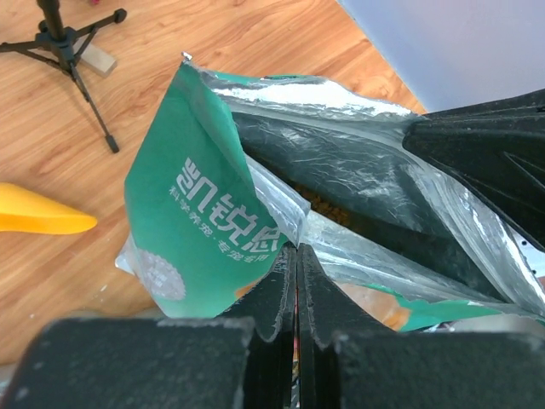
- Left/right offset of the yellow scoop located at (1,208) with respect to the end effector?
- 0.279 m to the left.
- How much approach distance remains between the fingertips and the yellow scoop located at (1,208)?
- Roughly 0.133 m.
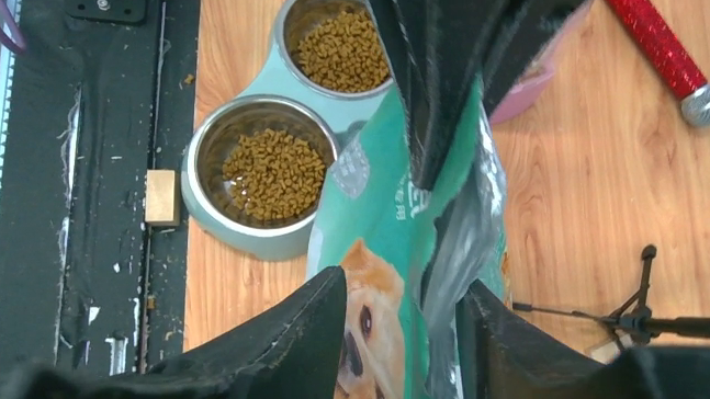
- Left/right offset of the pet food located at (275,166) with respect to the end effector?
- 0.131 m to the left.
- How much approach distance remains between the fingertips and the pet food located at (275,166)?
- Roughly 0.250 m.
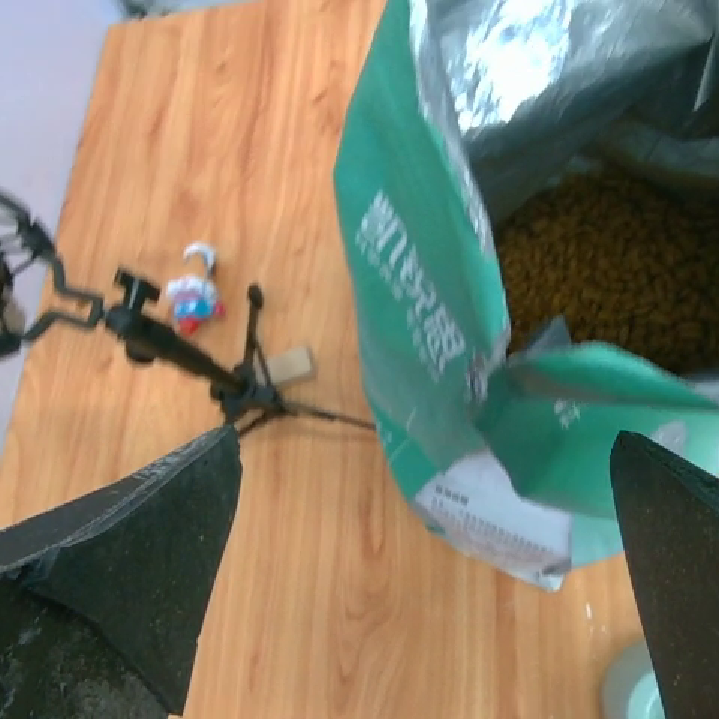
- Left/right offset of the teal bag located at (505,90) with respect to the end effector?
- 0.019 m to the right.
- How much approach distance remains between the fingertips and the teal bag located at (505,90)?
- Roughly 0.071 m.
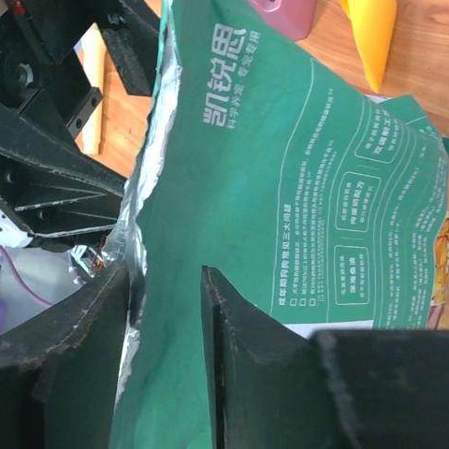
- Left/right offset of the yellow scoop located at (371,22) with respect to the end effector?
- 0.190 m to the right.
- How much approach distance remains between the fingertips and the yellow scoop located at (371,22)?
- Roughly 0.311 m.
